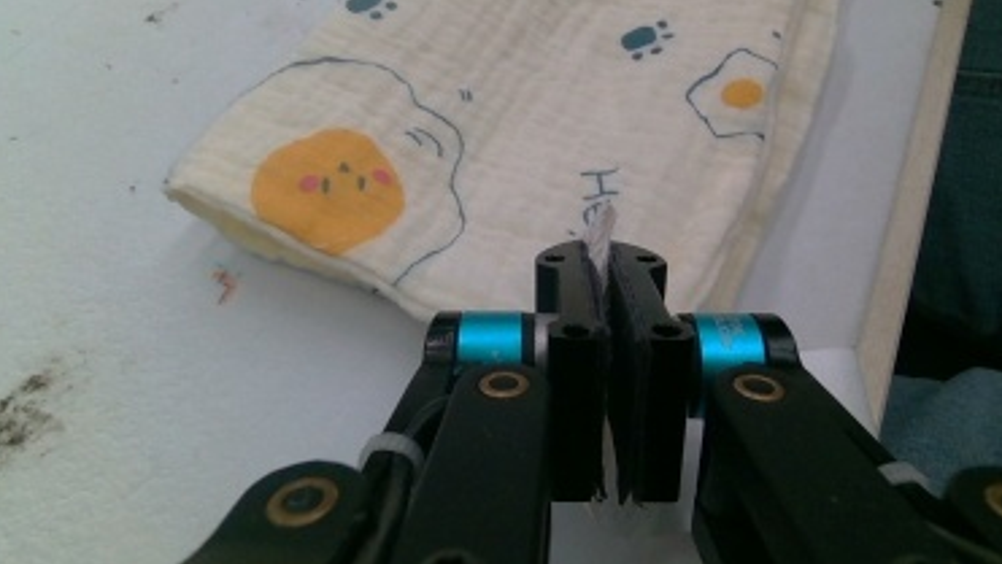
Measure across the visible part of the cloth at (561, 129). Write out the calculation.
True size ≈ 15.9 cm
Opposite edges: (209, 129), (803, 129)
Size in pixels = 803 - 209 = 594 px
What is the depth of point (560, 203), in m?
0.153
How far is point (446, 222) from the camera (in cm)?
15.1
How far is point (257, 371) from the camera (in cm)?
14.0
